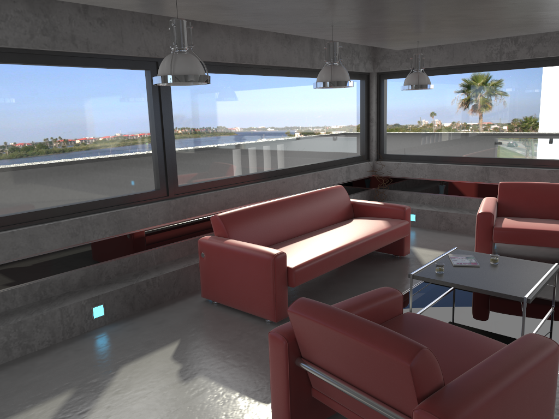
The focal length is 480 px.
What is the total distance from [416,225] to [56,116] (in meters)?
5.42

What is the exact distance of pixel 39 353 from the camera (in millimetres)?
3964

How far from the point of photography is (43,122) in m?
4.31

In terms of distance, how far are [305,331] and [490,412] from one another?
0.93 m

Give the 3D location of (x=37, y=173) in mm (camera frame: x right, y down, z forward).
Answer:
(-2154, -319, 4318)

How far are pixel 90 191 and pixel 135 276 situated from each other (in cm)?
95

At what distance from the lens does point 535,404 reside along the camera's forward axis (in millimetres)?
2345

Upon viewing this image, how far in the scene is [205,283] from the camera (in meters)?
4.84

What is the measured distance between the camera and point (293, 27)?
4516mm

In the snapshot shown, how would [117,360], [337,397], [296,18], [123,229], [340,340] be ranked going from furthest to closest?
[123,229]
[296,18]
[117,360]
[337,397]
[340,340]

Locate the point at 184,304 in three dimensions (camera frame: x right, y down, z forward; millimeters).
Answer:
(-953, 958, 4871)

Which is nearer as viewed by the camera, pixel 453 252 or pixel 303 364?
pixel 303 364

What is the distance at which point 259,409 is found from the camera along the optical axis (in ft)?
10.2

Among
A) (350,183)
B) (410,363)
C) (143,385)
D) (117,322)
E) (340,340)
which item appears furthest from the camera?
(350,183)

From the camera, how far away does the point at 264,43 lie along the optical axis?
609 cm

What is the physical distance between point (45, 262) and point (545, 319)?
14.6ft

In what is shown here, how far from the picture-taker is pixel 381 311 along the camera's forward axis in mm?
3120

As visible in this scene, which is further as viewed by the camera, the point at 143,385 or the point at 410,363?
the point at 143,385

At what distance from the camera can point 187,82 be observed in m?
3.48

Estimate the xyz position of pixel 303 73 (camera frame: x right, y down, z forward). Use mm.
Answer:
(345, -1928, 6879)

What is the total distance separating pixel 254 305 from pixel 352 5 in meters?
2.65

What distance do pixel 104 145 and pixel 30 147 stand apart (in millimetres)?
702

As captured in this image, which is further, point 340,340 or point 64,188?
point 64,188
